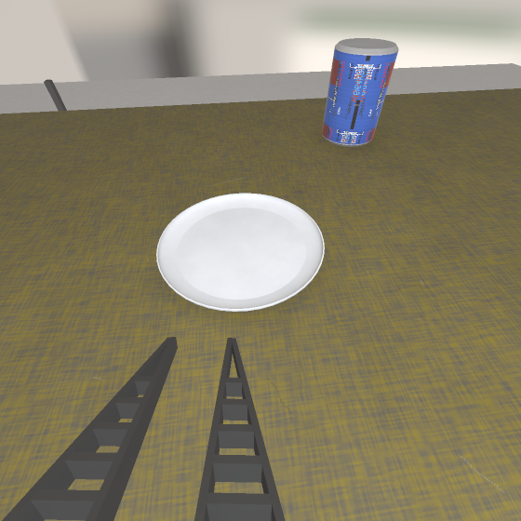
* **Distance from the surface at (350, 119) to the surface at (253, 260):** 25.1 centimeters
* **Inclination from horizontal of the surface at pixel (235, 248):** 0 deg
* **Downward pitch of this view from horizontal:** 47 deg
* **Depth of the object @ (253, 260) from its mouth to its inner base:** 0.8 centimeters
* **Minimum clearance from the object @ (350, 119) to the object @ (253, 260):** 16.6 centimeters
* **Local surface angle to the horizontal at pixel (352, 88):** 90 deg
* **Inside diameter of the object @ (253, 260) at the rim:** 14.2 centimeters
